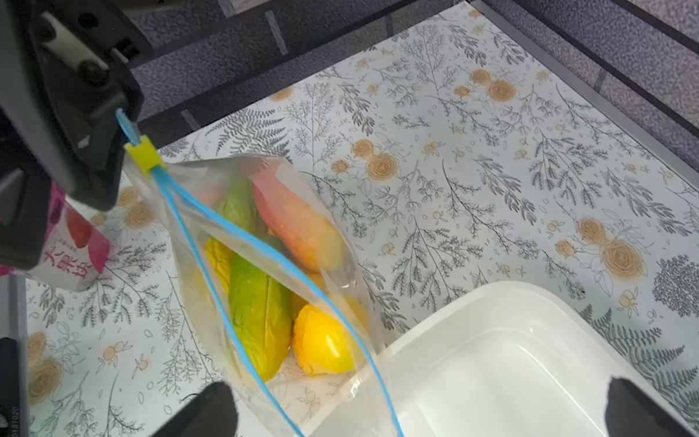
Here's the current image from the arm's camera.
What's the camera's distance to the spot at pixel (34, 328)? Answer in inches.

About 19.4 in

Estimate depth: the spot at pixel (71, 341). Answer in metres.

About 0.477 m

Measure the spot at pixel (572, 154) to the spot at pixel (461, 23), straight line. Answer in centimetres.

About 29.1 cm

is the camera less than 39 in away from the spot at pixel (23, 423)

Yes

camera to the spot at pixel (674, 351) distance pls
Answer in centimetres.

About 33.2 cm

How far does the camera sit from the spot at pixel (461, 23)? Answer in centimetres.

About 60.3 cm

